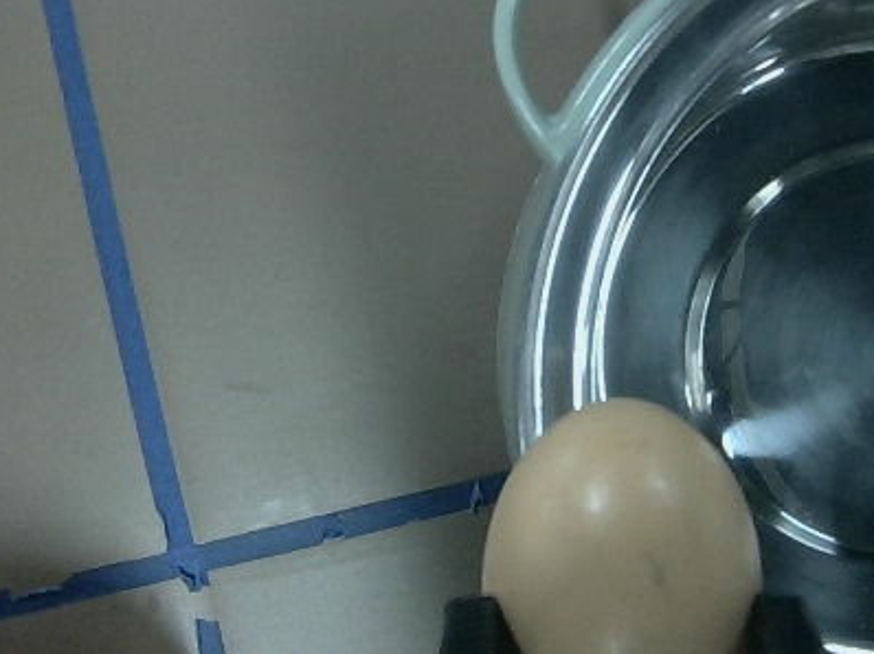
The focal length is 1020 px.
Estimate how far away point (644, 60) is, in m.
0.228
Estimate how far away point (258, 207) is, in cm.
35.7
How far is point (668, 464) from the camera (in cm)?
14.9
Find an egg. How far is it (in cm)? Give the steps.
Pixel: (622, 576)
Edge pixels: (506, 616), (755, 554)
Span in pixels = √((755 − 506)² + (616 − 554)²) = 257 px
True span ≈ 3.8 cm
Distance = focal length × true span ÷ span in pixels = 1020 × 3.8 ÷ 257 = 15.1 cm
